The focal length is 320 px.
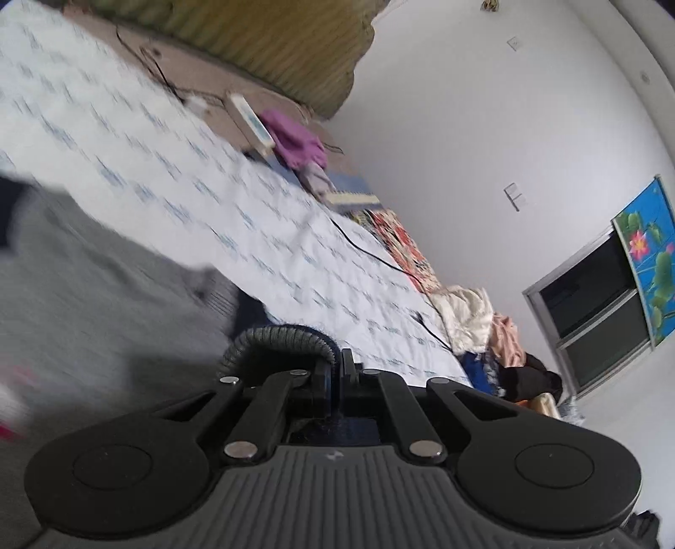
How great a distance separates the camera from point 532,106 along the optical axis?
148.5 centimetres

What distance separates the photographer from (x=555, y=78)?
53.41 inches

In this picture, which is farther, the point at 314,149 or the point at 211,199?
the point at 314,149

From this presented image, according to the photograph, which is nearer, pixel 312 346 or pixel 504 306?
pixel 312 346

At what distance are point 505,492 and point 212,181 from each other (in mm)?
407

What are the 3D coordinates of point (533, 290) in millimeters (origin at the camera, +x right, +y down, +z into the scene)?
(1324, 41, 1828)

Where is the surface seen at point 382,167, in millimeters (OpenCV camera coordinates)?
(292, -737, 1887)

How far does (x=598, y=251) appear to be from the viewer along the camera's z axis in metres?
1.614

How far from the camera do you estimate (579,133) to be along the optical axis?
1416mm

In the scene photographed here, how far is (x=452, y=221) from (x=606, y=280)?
127.6 cm

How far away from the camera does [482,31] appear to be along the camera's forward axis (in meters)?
1.412

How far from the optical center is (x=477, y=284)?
191.5cm

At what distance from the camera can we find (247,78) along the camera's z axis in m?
1.001

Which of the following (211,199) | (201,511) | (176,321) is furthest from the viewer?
(211,199)

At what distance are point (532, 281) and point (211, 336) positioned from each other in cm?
209.2

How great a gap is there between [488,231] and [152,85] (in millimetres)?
1917

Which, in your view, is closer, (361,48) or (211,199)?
(211,199)

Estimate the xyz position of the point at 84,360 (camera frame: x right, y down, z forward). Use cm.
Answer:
(-15.2, 4.6, 14.3)

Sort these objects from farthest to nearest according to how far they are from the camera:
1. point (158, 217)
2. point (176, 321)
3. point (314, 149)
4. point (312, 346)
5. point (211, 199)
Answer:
point (314, 149)
point (211, 199)
point (158, 217)
point (176, 321)
point (312, 346)

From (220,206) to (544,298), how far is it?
2.167 m

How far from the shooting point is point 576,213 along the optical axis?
5.176 ft

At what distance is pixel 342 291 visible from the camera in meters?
0.495

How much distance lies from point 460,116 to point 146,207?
6.406ft
